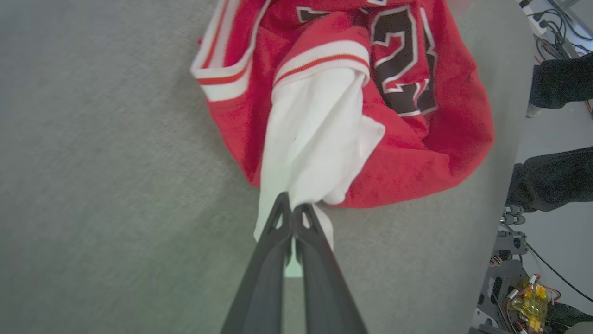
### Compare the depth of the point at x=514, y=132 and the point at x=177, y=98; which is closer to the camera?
The point at x=177, y=98 sits closer.

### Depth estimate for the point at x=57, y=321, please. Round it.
12 centimetres from the camera.

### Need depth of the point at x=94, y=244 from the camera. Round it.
Looks like 13 centimetres.

